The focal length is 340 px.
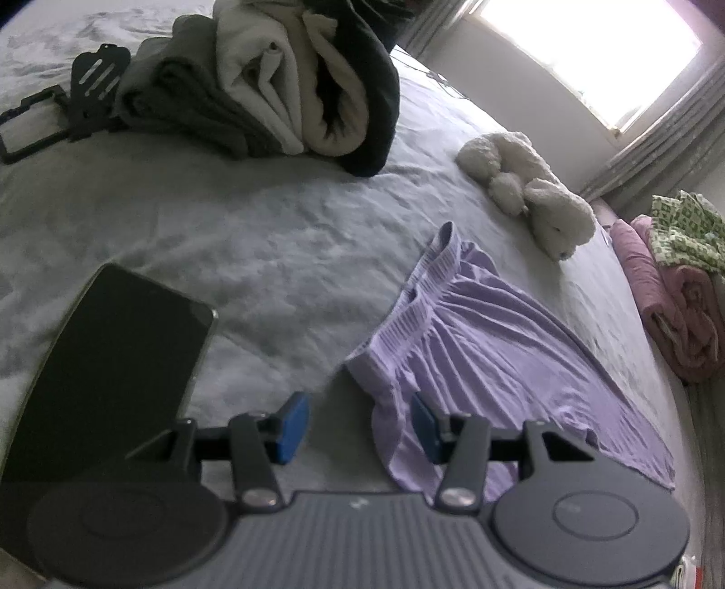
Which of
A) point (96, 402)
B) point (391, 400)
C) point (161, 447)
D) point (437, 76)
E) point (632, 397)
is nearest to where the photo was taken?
point (161, 447)

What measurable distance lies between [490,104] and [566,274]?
6.723 feet

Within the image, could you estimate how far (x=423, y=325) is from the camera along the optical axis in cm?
23.8

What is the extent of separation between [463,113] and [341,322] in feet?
3.205

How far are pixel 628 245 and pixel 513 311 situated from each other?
1152 mm

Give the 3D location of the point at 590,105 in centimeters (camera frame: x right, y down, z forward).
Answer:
(164.7, -152.1, 162.0)

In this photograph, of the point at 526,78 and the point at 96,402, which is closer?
the point at 96,402

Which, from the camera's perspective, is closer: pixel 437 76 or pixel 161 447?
pixel 161 447

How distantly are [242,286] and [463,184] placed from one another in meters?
0.399

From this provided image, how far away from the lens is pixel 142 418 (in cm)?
12.5

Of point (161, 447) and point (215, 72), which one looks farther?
point (215, 72)

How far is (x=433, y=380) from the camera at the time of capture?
21.6 centimetres

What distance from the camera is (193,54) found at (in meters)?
0.172

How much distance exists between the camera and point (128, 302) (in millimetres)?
147

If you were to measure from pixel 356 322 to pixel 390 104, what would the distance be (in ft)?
0.698

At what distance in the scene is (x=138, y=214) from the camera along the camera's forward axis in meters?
0.180

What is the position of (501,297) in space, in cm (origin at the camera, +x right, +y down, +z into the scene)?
(14.1, -2.1, 31.3)

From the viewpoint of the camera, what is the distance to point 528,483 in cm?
6.1

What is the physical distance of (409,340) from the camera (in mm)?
220

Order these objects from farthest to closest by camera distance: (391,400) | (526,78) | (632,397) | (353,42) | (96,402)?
(526,78), (632,397), (353,42), (391,400), (96,402)

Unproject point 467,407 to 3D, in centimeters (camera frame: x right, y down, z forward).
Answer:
(7.6, 6.1, 22.3)

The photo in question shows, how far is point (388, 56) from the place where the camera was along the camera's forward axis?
244mm

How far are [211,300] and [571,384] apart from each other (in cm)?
36.6
